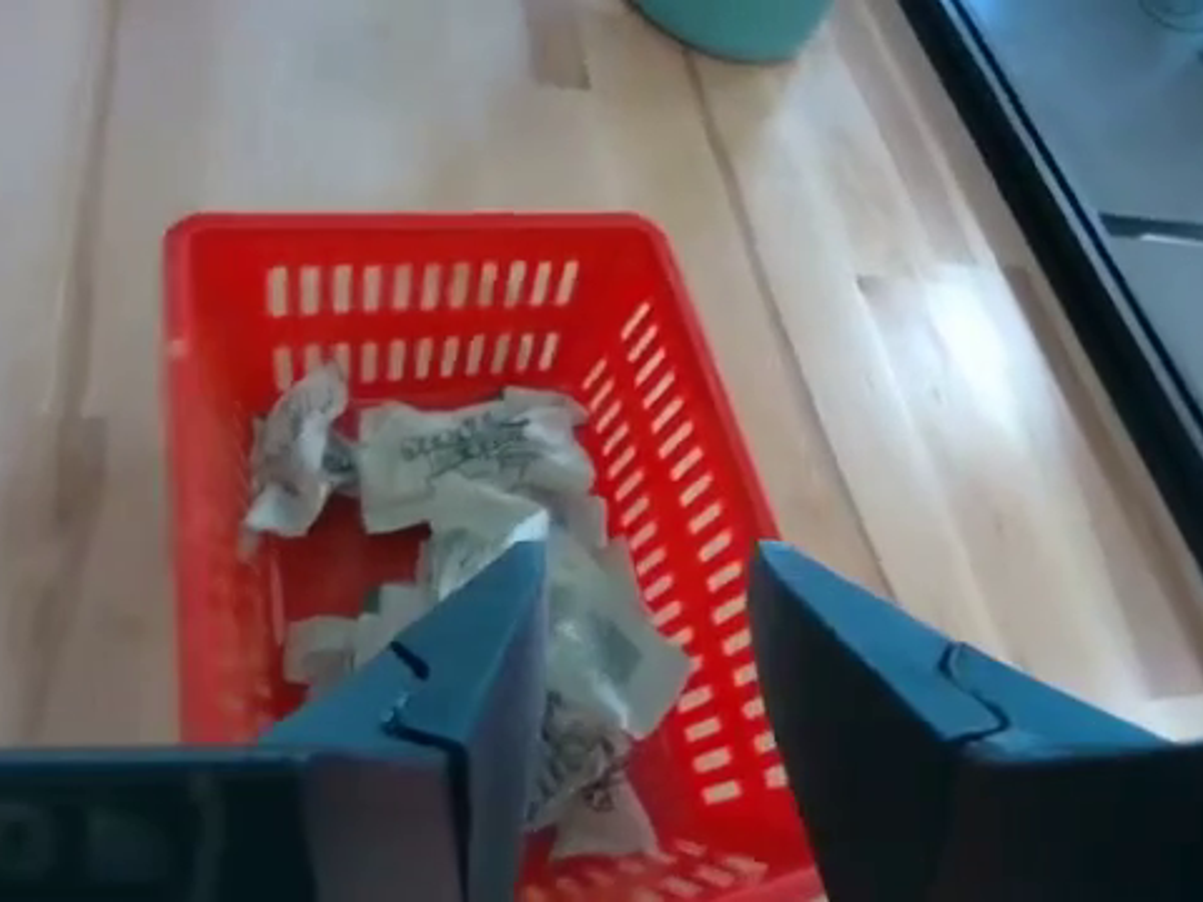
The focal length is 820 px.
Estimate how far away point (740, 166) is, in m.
0.32
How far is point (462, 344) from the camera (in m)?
0.21
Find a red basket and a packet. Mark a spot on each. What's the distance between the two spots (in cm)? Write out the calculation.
Red basket: at (457, 304), depth ≈ 20.5 cm
Packet: at (502, 442), depth ≈ 19.1 cm
Difference in the image plane ≈ 3.7 cm
Depth difference = 20.5 - 19.1 = 1.4 cm
Distance = sqrt(difference in the image plane^2 + depth difference^2) = sqrt(3.7^2 + 1.4^2) = 4.0 cm
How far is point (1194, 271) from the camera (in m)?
1.99
